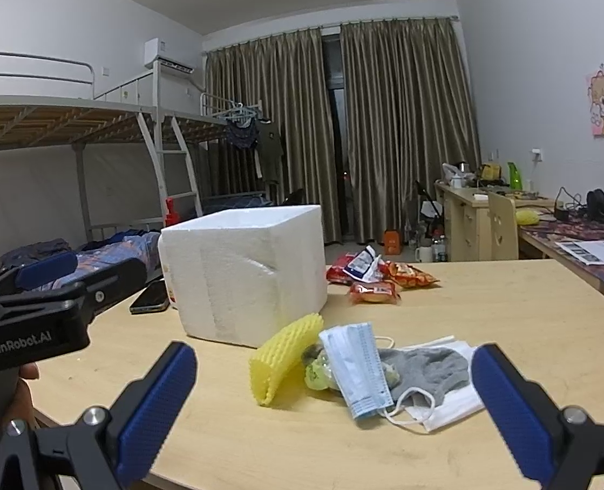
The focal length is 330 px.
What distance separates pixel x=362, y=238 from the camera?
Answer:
The camera is 3.87 m from pixel x=362, y=238.
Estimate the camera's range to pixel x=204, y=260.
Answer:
Around 0.40 m.
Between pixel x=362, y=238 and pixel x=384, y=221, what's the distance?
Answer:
Straight line: 0.34 m.
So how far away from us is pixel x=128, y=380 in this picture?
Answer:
The camera is 0.35 m from pixel x=128, y=380.
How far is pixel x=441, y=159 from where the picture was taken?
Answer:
I'd say 3.43 m.
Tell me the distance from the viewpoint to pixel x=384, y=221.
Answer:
Somewhere near 3.70 m.
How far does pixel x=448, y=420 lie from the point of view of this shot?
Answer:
Estimated at 0.23 m.
